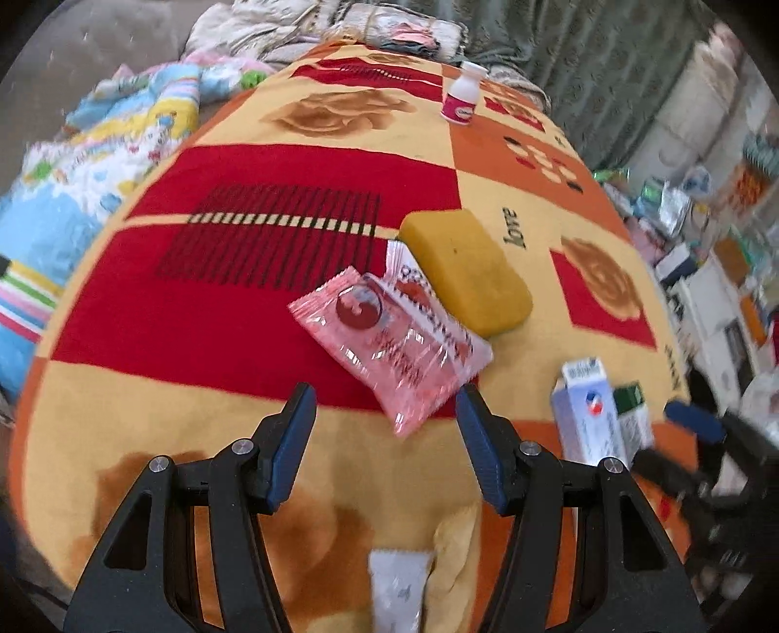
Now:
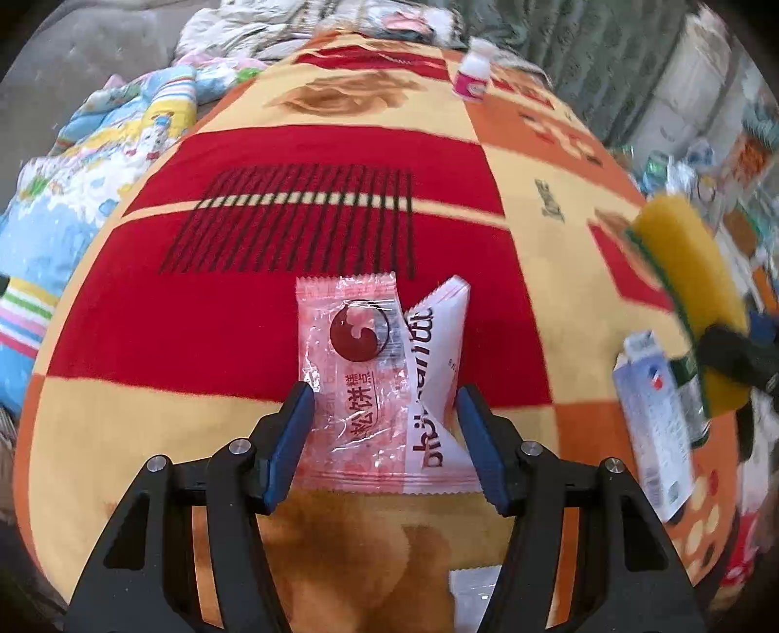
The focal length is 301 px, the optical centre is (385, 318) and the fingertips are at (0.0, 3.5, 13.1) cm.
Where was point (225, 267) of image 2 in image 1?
[211, 278]
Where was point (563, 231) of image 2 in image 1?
[523, 258]
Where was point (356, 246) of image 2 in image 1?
[320, 268]
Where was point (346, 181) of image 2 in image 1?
[321, 205]
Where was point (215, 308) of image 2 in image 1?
[201, 314]
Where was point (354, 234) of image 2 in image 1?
[320, 257]
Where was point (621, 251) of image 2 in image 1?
[582, 278]
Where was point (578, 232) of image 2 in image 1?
[539, 259]
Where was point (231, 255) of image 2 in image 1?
[216, 268]
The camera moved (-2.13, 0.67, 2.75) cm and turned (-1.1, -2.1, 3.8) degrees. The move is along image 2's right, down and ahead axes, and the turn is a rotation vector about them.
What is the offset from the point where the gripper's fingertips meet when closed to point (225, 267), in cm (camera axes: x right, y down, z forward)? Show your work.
In image 1: (211, 278)
Lens distortion: too large to triangulate
Estimated depth ~ 15.0 cm
Right of the camera ~ -9.0 cm
Down from the camera ~ -2.9 cm
Offset = (right, down, depth) - fingertips = (-9.0, -2.9, 15.0) - (0.0, 3.5, 13.1) = (-9.0, -6.4, 1.9) cm
Is that point where the fingertips would close? no
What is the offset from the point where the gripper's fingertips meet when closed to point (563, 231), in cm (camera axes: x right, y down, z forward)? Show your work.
In image 1: (523, 258)
Lens distortion: too large to triangulate
Estimated depth ~ 21.2 cm
Right of the camera ~ 14.8 cm
Down from the camera ~ -7.2 cm
Offset = (right, down, depth) - fingertips = (14.8, -7.2, 21.2) - (0.0, 3.5, 13.1) = (14.8, -10.7, 8.1) cm
Is that point where the fingertips would close? no
